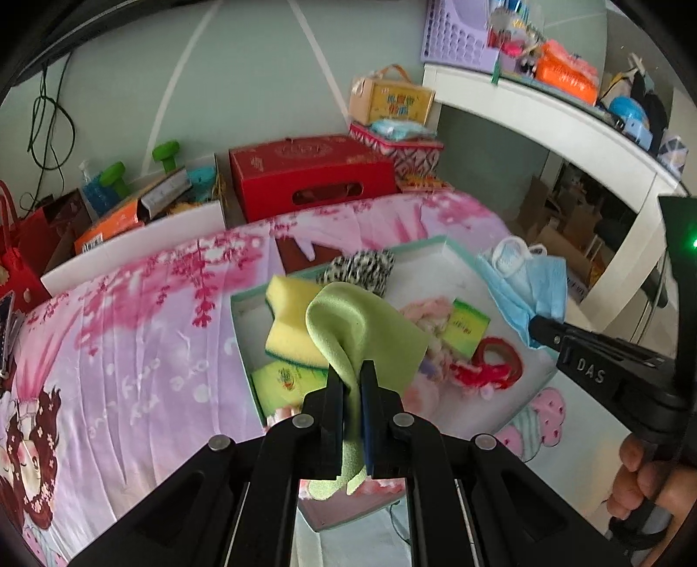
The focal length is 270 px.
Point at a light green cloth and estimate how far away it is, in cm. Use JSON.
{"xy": [362, 327], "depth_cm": 11.6}
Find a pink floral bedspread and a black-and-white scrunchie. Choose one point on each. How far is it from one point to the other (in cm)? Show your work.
Pink floral bedspread: at (131, 332), depth ≈ 24.1 cm
Black-and-white scrunchie: at (360, 268), depth ≈ 26.0 cm
Difference in the image plane ≈ 27.8 cm
Depth difference = 26.0 - 24.1 = 1.9 cm
Distance = sqrt(difference in the image plane^2 + depth difference^2) = sqrt(27.8^2 + 1.9^2) = 27.9 cm
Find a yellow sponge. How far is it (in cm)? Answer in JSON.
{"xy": [288, 323], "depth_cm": 17.6}
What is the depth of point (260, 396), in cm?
19.3
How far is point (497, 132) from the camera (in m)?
0.894
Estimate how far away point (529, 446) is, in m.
0.184
